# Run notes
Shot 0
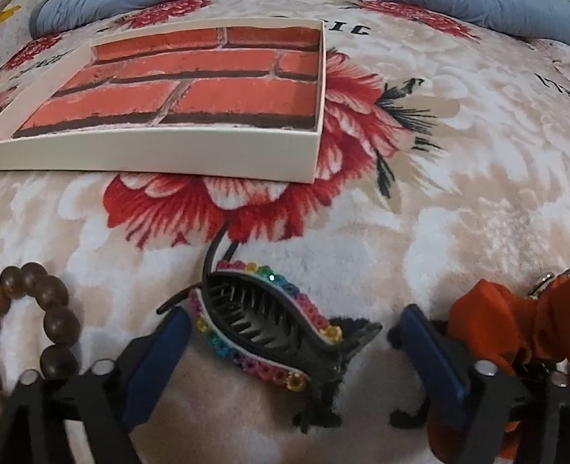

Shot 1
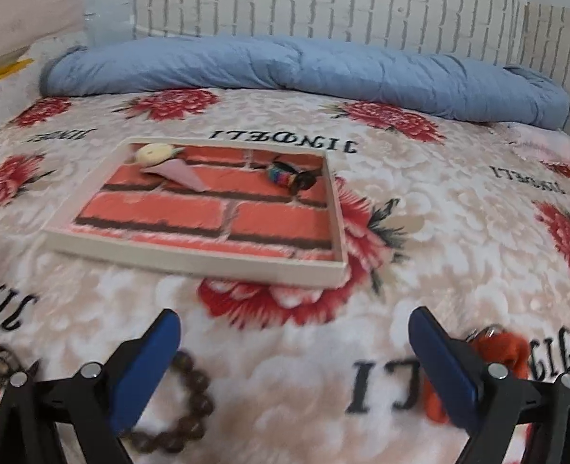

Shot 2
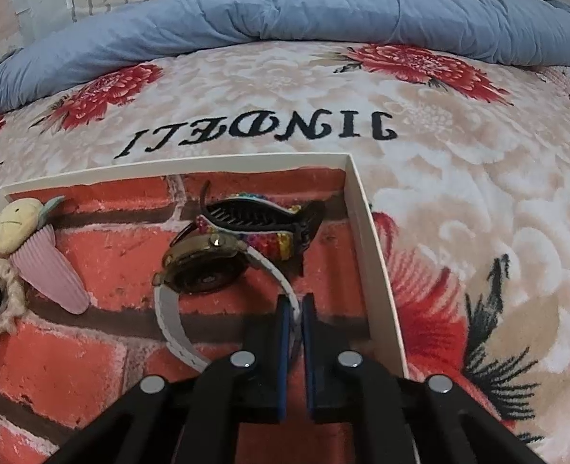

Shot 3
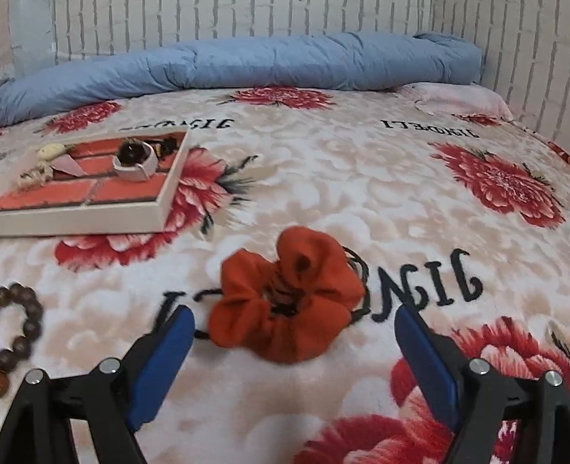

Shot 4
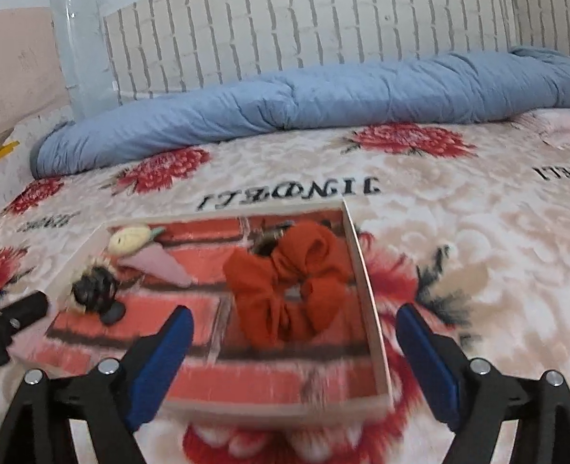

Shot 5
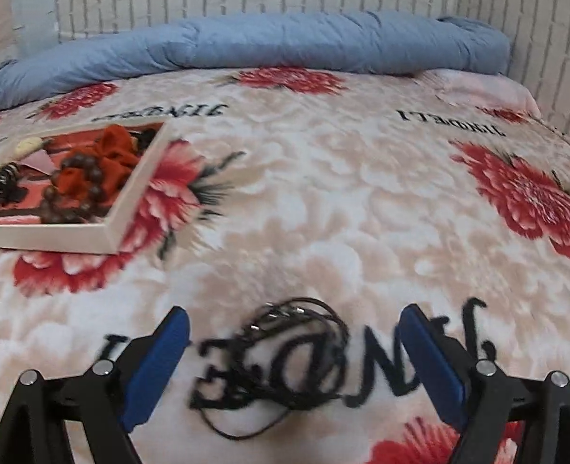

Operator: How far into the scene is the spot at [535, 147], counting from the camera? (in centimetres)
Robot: 46.1 centimetres
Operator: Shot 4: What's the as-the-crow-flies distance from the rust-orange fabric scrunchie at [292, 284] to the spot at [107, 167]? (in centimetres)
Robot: 82.7 centimetres
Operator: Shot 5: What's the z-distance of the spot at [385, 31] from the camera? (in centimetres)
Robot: 65.2 centimetres
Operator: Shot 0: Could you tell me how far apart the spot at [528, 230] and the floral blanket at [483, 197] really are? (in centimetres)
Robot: 3.8 centimetres
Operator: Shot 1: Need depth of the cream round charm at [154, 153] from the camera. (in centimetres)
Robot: 36.7 centimetres
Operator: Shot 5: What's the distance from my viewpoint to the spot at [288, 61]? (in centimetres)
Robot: 69.4 centimetres
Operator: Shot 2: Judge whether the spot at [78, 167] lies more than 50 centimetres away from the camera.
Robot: no
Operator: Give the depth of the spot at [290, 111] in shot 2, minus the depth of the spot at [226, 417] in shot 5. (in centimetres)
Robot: 13.8 centimetres
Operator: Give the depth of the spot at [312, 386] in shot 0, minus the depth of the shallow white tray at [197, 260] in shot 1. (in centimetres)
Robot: -16.9 centimetres
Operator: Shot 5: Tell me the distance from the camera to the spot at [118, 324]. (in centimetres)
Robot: 17.5 centimetres
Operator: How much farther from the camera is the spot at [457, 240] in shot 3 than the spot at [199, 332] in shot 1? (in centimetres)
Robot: 4.1 centimetres
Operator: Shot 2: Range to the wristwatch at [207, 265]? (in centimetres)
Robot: 12.8 centimetres
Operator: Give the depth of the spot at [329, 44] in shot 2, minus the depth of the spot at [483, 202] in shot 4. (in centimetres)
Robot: 15.0 centimetres
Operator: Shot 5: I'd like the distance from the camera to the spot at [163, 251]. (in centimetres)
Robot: 23.0 centimetres
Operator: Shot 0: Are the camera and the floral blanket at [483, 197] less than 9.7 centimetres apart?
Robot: no
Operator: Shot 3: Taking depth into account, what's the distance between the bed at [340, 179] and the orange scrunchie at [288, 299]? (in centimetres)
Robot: 21.8 centimetres
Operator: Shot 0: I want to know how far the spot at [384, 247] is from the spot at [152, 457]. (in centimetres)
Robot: 13.9 centimetres
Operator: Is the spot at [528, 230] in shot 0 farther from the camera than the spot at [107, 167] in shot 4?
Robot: no
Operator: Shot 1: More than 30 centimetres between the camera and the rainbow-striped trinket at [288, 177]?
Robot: yes
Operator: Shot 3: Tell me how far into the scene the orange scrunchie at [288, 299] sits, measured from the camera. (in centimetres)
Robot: 18.0 centimetres
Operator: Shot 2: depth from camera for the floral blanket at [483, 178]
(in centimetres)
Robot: 20.0 centimetres
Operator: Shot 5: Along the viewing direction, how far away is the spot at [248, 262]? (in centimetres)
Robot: 22.3 centimetres
